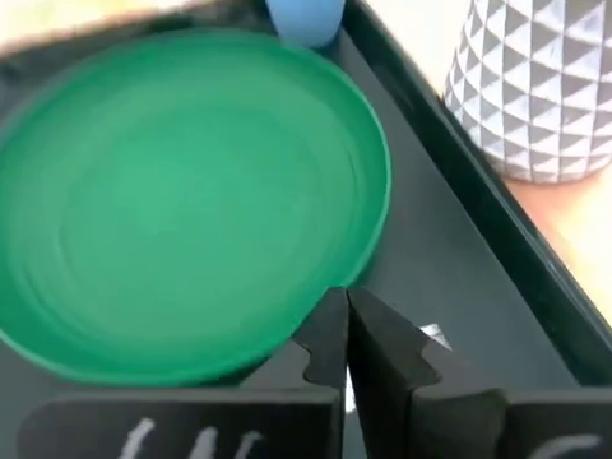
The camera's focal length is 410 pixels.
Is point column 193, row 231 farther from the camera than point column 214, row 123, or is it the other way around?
My answer is point column 214, row 123.

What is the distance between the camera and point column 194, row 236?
The camera is 9.9 in from point column 194, row 236.

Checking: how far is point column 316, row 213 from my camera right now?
About 9.9 in.

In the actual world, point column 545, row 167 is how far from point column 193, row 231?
Estimated: 8.6 in.

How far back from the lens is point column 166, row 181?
I'd say 10.8 in.

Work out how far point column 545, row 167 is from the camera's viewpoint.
Somewhere near 9.9 in.

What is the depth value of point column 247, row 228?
I'd estimate 9.9 in.

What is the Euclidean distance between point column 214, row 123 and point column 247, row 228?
roughly 3.7 in

